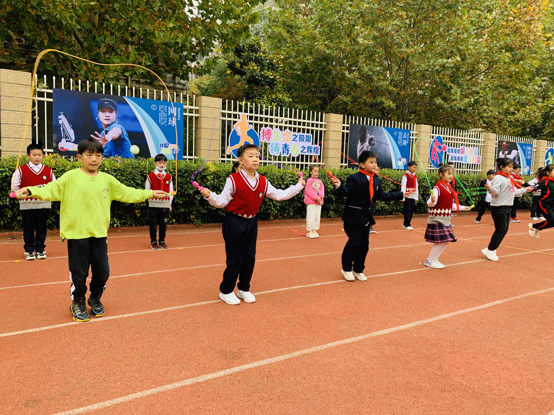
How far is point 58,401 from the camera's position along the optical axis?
8.77ft

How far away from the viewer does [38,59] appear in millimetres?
4094

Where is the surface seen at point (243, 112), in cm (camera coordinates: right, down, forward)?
(-95, -273, 1186)

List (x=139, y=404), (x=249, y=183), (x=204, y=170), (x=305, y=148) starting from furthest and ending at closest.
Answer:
(x=305, y=148), (x=204, y=170), (x=249, y=183), (x=139, y=404)

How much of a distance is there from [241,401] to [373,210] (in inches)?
141

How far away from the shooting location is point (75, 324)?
3.93 metres

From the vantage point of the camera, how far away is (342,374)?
315 centimetres

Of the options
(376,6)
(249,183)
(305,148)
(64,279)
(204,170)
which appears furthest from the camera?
(376,6)

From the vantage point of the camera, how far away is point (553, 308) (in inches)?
189

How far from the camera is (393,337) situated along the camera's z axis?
3.85 metres

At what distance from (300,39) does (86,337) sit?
16282mm

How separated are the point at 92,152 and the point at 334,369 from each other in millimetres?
2900

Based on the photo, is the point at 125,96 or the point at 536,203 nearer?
the point at 125,96

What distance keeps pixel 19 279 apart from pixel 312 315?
12.5 ft

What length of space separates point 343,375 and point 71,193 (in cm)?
289

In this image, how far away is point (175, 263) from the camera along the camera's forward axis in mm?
6465

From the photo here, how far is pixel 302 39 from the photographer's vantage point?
57.1 ft

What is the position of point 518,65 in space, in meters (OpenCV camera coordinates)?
(9.71, -5.72, 16.67)

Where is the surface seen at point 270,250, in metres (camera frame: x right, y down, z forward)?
(-0.13, 0.80, 7.73)

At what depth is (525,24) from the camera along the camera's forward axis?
16.4 meters

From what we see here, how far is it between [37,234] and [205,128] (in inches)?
222

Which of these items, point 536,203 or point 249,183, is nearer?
point 249,183

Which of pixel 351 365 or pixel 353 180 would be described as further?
pixel 353 180
